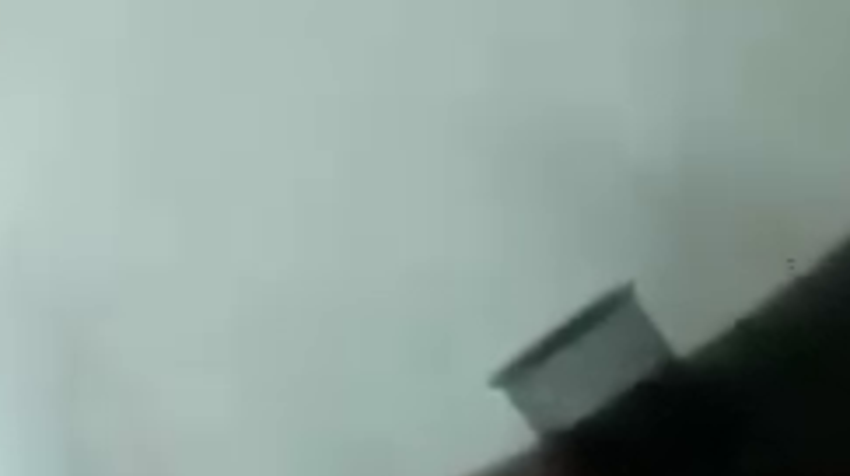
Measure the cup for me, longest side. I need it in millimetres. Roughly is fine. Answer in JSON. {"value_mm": 79}
